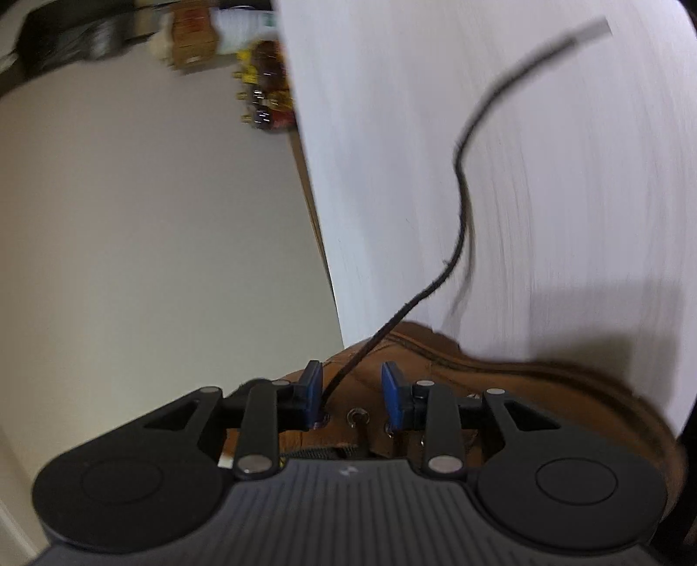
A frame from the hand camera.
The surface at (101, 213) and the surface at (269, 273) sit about 0.98 metres from each other.
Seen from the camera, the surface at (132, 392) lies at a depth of 1.33 metres.
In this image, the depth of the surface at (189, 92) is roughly 1.34 metres.
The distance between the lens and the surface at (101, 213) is 1.21 metres.
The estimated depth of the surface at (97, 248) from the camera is 1.22 metres.
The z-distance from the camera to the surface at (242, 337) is 1.59 metres.
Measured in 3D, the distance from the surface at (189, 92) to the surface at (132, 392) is 1.63 metres.
